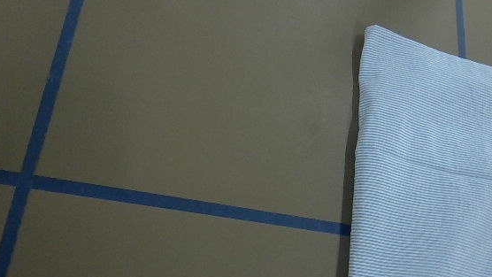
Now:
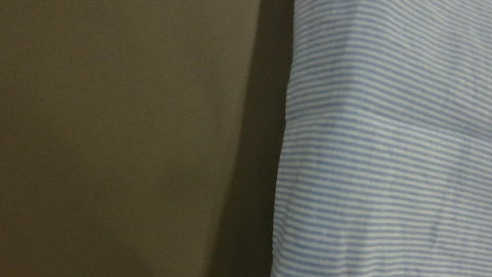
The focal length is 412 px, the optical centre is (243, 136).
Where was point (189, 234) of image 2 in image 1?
out of view
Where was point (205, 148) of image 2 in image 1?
out of view
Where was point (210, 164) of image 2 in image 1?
out of view
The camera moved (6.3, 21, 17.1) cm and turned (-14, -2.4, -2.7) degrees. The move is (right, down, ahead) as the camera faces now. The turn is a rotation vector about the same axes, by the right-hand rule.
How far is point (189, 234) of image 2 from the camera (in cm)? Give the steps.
Match in image 1: out of view, so can't triangulate
Estimated depth ~ 16.6 cm
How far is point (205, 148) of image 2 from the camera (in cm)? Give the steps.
Match in image 1: out of view, so can't triangulate
Estimated depth ~ 16.9 cm
